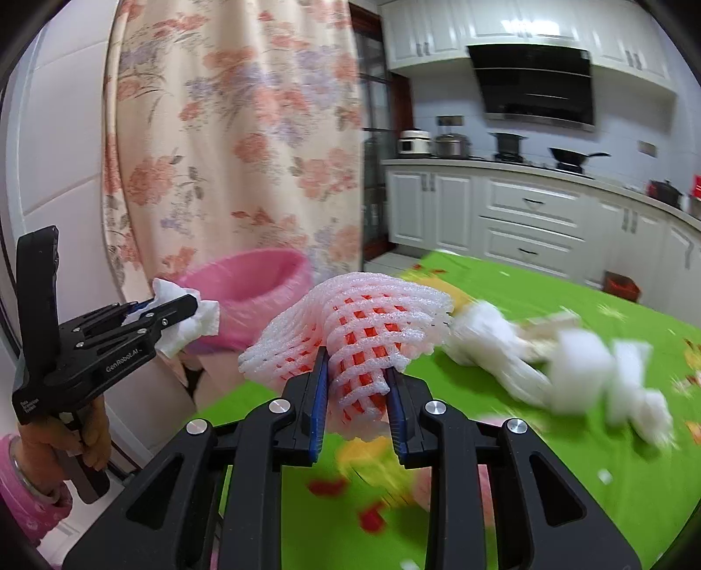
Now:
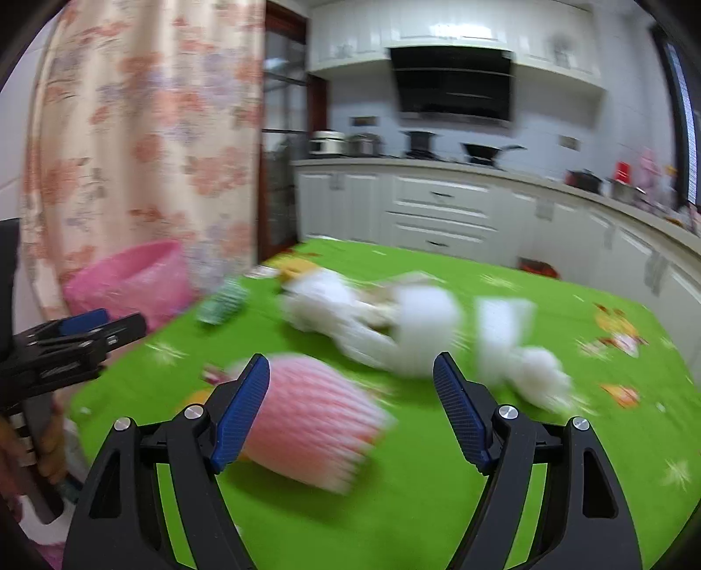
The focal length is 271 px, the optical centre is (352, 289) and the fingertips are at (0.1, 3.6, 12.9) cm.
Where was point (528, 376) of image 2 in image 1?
[645, 415]
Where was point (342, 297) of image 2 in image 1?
[508, 336]
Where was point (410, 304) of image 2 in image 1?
[572, 348]
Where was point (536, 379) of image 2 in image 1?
[650, 418]
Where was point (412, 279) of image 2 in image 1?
[562, 318]
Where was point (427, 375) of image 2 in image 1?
[579, 414]
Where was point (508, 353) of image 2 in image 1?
[634, 393]
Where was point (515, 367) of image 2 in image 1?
[637, 406]
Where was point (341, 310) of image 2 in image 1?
[509, 349]
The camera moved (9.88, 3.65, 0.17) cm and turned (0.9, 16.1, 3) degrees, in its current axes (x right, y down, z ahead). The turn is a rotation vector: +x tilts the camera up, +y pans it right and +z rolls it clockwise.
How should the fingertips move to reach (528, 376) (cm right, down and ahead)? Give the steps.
Same point in image 1: (645, 415)
Lens distortion: too large to triangulate
Depth ≈ 19.2 cm
Right of the camera ≈ 15.5 cm
Down from the camera ≈ 7.6 cm
From the fingertips = (right, down, depth) - fingertips = (15.5, 7.6, 19.2) - (0.1, 3.6, 12.9) = (15.4, 4.0, 6.3) cm
If I closed now, would that point be between the fingertips? no
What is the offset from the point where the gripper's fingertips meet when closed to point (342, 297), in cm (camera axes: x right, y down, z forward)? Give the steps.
Same point in image 1: (508, 336)
Lens distortion: too large to triangulate
Depth ≈ 26.9 cm
Right of the camera = (x - centre x) * depth / focal length = (342 - 352) * 26.9 / 271 = -1.0 cm
Down from the camera = (y - centre y) * depth / focal length = (297 - 289) * 26.9 / 271 = 0.8 cm
From the fingertips = (right, down, depth) - fingertips = (-1.0, 0.8, 26.9) - (0.1, 3.6, 12.9) = (-1.1, -2.8, 14.0) cm
If I closed now, would that point be between the fingertips? no
